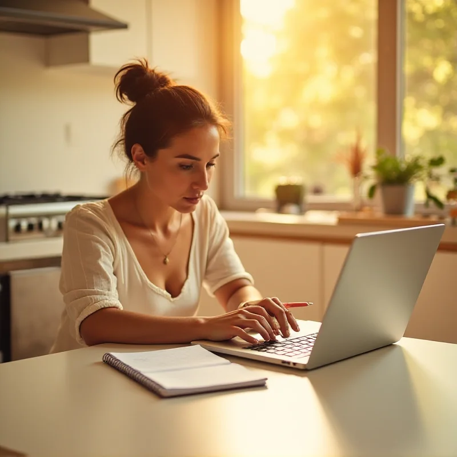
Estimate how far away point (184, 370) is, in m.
1.19
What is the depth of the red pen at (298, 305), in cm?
151.9
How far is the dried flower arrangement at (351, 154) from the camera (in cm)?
331.4
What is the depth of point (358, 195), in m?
3.32
